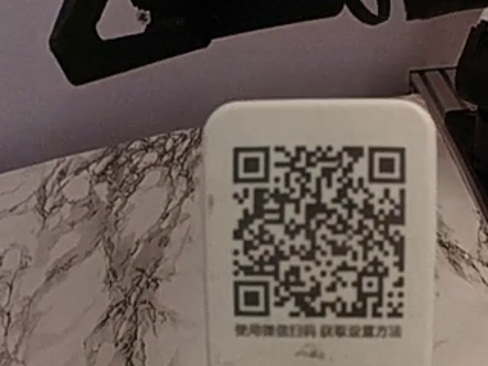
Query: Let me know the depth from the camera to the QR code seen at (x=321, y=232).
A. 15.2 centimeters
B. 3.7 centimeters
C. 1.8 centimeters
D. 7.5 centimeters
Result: D.
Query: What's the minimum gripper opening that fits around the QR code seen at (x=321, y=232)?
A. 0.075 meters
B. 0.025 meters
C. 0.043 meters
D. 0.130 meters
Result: B.
